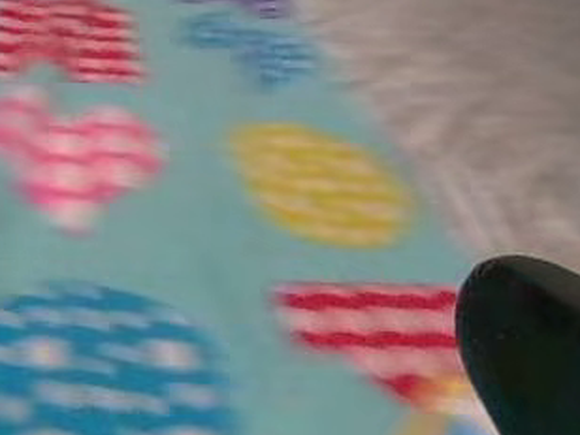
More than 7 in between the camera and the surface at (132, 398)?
Yep

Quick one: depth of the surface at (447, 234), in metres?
0.539 m

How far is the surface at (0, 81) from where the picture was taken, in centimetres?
50.4 cm

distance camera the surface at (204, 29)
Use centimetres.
68.1 cm

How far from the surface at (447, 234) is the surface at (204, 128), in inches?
7.1 in

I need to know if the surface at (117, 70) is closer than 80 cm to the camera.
Yep

